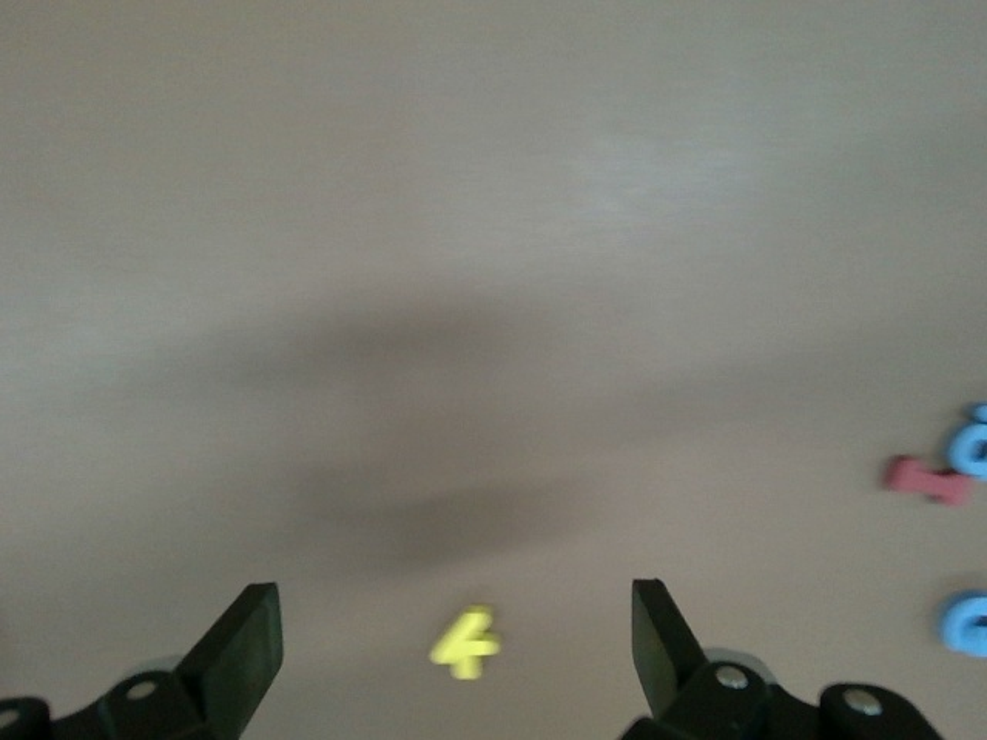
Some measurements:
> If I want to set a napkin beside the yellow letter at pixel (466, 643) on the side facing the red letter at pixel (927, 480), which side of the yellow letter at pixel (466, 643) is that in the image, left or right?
Right
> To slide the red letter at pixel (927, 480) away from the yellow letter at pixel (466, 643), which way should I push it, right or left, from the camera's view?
Right
